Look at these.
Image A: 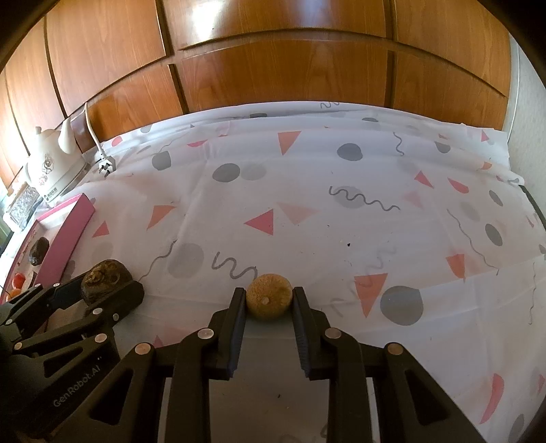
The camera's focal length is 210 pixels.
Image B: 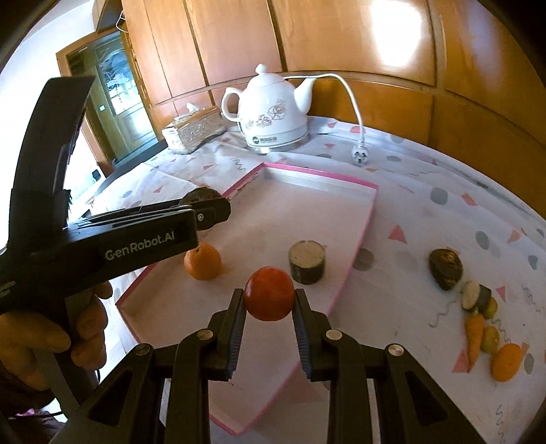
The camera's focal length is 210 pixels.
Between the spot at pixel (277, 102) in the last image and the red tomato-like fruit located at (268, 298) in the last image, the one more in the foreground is the red tomato-like fruit located at (268, 298) in the last image.
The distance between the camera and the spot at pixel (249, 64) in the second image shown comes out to 18.3 inches.
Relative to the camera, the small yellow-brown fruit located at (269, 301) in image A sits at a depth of 4.1 inches.
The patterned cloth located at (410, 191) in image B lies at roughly 10.0 inches from the camera.
